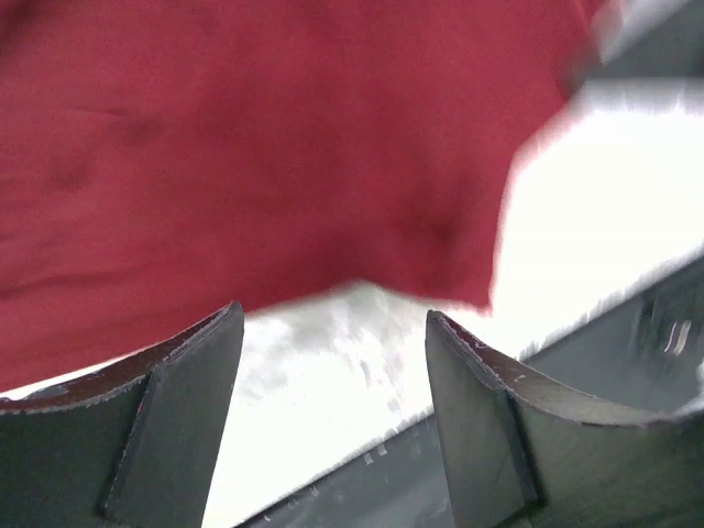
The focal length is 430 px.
The z-distance from the camera to the surface at (x=574, y=26) is 274 mm.
The distance between the lens and the surface at (x=72, y=308) is 228 mm.
From the lens, the surface at (x=659, y=252) is about 358 mm away.
Looking through the camera, the surface at (x=488, y=217) is about 303 mm away.
The camera depth at the surface at (x=635, y=149) is 342 mm.
Along the camera's viewing axis, the surface at (x=513, y=290) is 315 mm out.
The actual distance between the surface at (x=488, y=217) and the surface at (x=72, y=308) is close to 264 mm.
